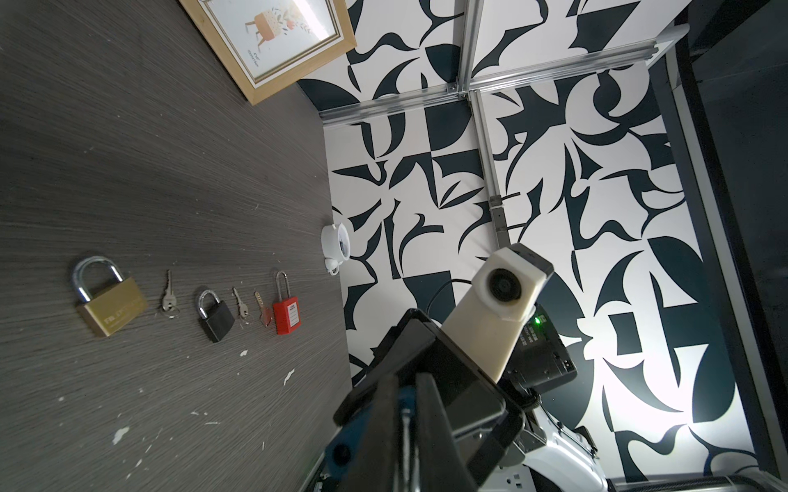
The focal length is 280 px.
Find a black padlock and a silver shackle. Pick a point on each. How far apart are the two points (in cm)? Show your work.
Black padlock: pixel (217, 320), depth ≈ 29.4 cm
Silver shackle: pixel (88, 260), depth ≈ 19.9 cm
Gap across the image ≈ 7.4 cm
Depth gap = 29.4 - 19.9 = 9.5 cm
Distance = √(gap across the image² + depth gap²) = √(7.4² + 9.5²) = 12.0 cm
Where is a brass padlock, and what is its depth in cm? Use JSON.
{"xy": [119, 303], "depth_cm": 20.7}
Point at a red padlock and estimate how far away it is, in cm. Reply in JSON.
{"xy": [285, 308], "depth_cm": 41.2}
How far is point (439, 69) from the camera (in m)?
0.732
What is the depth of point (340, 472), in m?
0.119
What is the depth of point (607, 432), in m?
0.676
